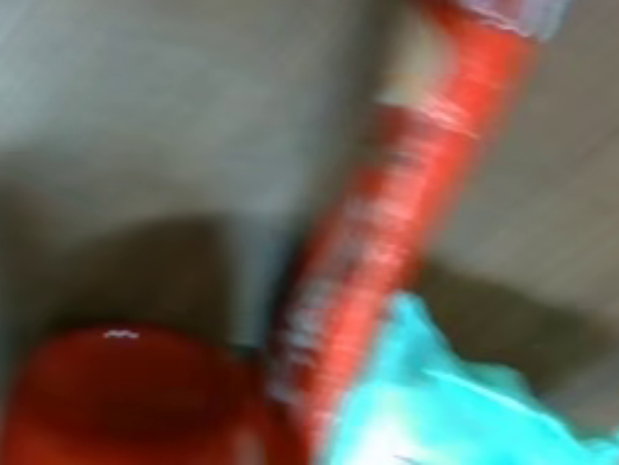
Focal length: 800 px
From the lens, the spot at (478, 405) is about 18 cm away.
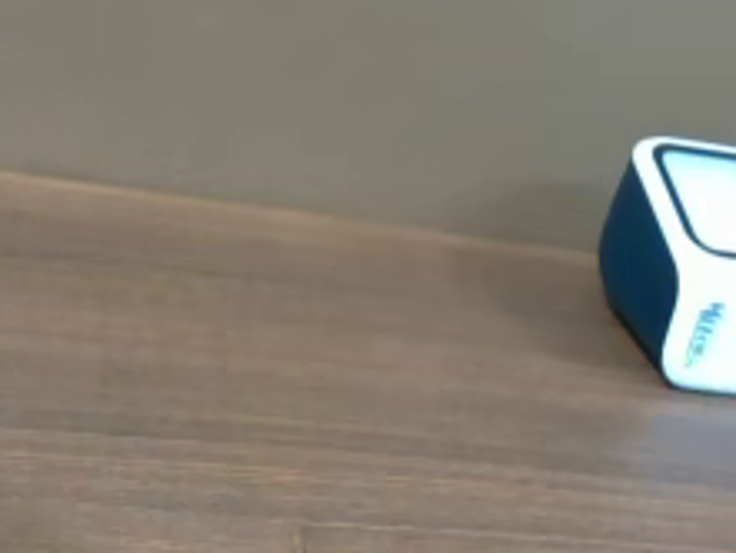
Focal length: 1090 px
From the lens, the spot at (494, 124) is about 64 cm away.
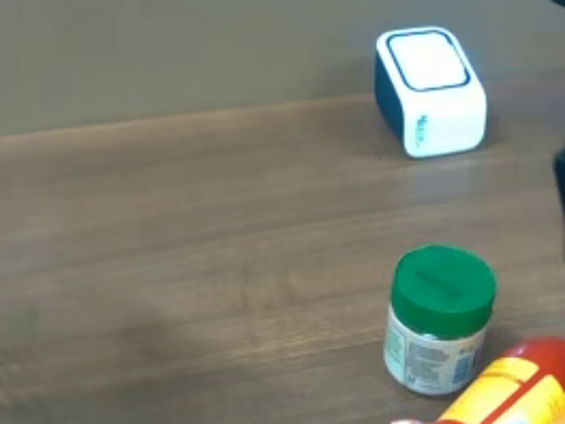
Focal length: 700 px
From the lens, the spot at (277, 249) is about 60 cm away.
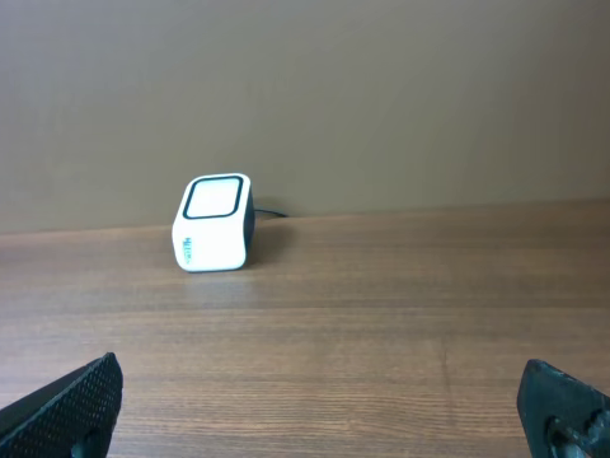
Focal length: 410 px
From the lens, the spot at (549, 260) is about 46 cm away.
